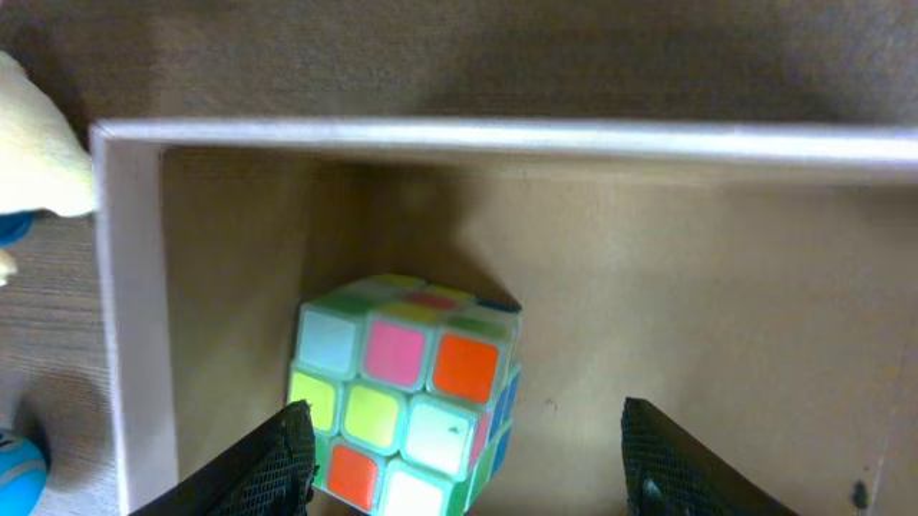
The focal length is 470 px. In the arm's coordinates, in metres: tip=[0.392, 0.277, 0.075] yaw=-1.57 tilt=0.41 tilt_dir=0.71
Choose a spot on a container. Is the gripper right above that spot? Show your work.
Container: at (432, 136)
Spot straight below the gripper: (482, 380)
Offset right in the image ≈ 0.001 m
Offset up in the image ≈ 0.055 m
Image right, in the arm's axes = (cos(yaw), sin(yaw)) = (cos(-1.57), sin(-1.57)) = (0.001, -1.000)
Image up, in the arm's axes = (-sin(yaw), cos(yaw)) = (1.000, 0.001)
Move = offset right · image right + offset up · image up = 0.001 · (0.001, -1.000) + 0.055 · (1.000, 0.001) = (0.055, -0.001) m
New position = tip + move = (0.392, 0.277) + (0.055, -0.001) = (0.447, 0.276) m
Distance to move = √(0.055² + (-0.001)²) = 0.055 m
Lined up (within 0.02 m)? 0.055 ≥ 0.02, so no
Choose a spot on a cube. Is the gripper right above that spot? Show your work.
Cube: at (416, 409)
Spot straight below the gripper: (482, 380)
Offset right in the image ≈ -0.016 m
Offset up in the image ≈ -0.009 m
Image right, in the arm's axes = (cos(yaw), sin(yaw)) = (cos(-1.57), sin(-1.57)) = (0.001, -1.000)
Image up, in the arm's axes = (-sin(yaw), cos(yaw)) = (1.000, 0.001)
Move = offset right · image right + offset up · image up = -0.016 · (0.001, -1.000) + (-0.009) · (1.000, 0.001) = (-0.009, 0.016) m
New position = tip + move = (0.392, 0.277) + (-0.009, 0.016) = (0.383, 0.293) m
Distance to move = √((-0.009)² + 0.016²) = 0.018 m
Lined up (within 0.02 m)? 0.018 < 0.02, so yes
